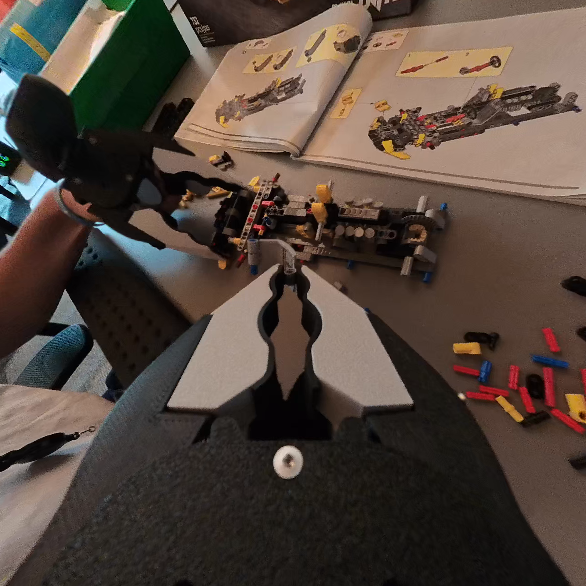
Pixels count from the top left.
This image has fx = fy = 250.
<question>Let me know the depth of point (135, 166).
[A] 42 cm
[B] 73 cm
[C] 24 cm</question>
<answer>[C] 24 cm</answer>
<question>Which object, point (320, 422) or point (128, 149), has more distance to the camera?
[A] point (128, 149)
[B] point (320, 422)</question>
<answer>[A] point (128, 149)</answer>
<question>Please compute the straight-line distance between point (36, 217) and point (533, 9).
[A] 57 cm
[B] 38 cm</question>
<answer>[A] 57 cm</answer>
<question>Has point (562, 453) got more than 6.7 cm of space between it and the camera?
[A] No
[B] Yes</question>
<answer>[B] Yes</answer>
